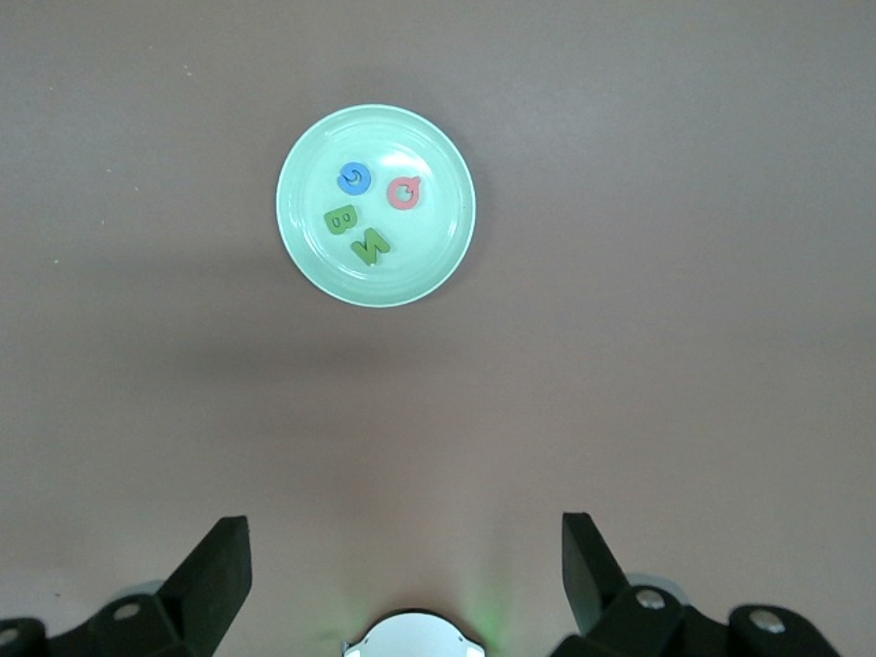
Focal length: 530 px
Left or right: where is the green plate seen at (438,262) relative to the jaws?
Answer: right
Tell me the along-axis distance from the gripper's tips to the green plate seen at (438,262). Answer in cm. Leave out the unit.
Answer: 40.6
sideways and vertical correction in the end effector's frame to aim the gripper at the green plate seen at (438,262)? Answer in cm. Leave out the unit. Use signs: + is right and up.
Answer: (1.2, 8.5)
